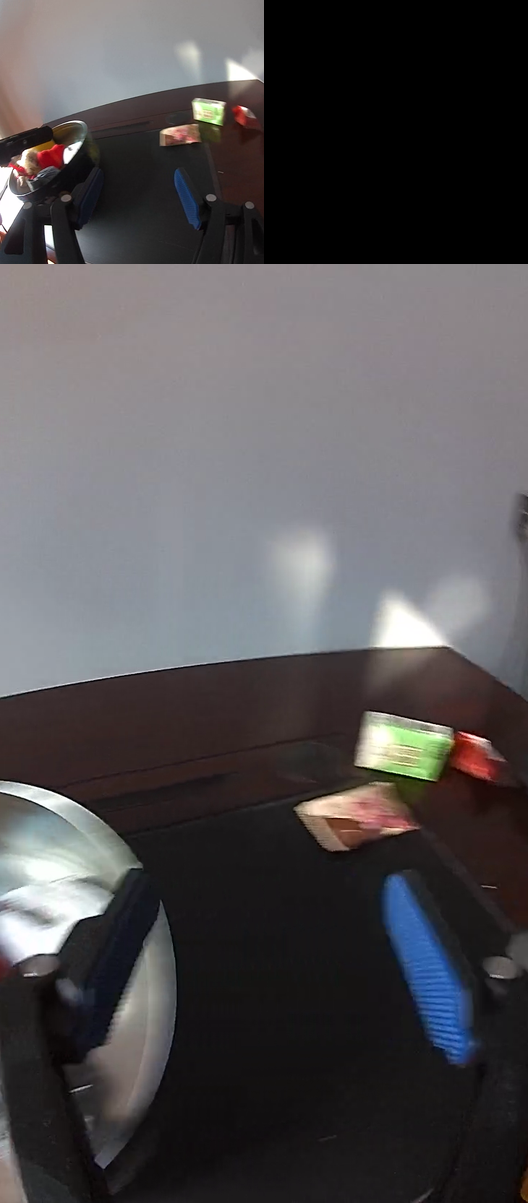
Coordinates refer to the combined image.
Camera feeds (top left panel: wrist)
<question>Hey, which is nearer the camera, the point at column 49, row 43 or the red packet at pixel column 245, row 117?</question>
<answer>the red packet at pixel column 245, row 117</answer>
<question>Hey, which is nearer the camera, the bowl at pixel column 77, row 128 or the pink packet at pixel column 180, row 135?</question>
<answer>the pink packet</answer>
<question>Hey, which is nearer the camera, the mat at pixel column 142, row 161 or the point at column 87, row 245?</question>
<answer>the point at column 87, row 245</answer>
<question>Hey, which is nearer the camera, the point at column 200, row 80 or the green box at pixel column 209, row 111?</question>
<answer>the green box at pixel column 209, row 111</answer>
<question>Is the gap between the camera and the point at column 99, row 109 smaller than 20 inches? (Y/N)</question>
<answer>N</answer>
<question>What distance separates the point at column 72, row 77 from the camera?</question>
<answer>approx. 57.6 centimeters</answer>
